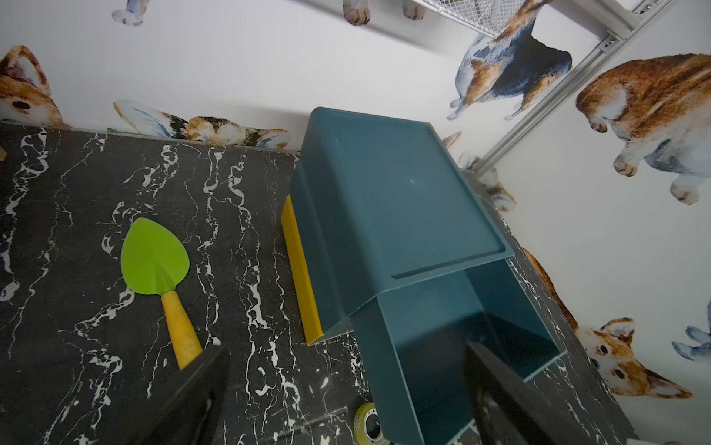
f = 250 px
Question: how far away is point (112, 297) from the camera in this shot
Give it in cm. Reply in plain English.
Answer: I'd estimate 30.3 cm.

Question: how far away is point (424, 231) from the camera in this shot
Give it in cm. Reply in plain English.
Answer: The camera is 24.3 cm from point (424, 231).

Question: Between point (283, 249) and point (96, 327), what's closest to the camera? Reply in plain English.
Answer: Going with point (96, 327).

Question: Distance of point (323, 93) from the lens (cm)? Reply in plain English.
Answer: About 49.2 cm.

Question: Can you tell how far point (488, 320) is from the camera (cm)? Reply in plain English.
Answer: About 30.4 cm from the camera.

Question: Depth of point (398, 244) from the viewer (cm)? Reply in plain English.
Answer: I'd say 22.2 cm.

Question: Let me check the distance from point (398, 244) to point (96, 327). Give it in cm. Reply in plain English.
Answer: Approximately 35.1 cm.

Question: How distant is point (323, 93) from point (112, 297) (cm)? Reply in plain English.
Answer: Estimated: 44.2 cm.

